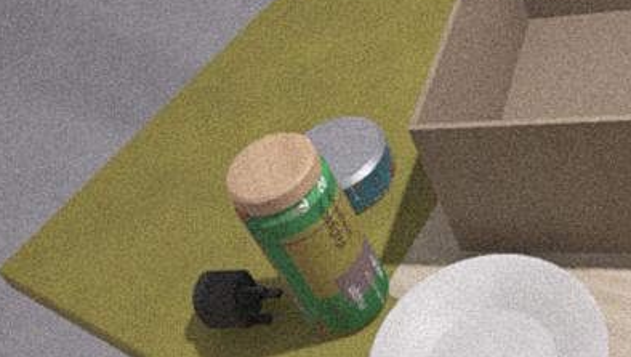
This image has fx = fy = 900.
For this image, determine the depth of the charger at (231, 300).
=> 0.632 meters.
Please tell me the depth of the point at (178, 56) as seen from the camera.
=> 2.692 meters.
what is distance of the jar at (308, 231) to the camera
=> 0.549 meters.
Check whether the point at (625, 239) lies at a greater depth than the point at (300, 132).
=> No.
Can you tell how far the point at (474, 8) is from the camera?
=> 0.652 meters.
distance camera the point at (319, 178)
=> 0.550 meters.
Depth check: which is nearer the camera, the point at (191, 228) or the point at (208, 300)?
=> The point at (208, 300).
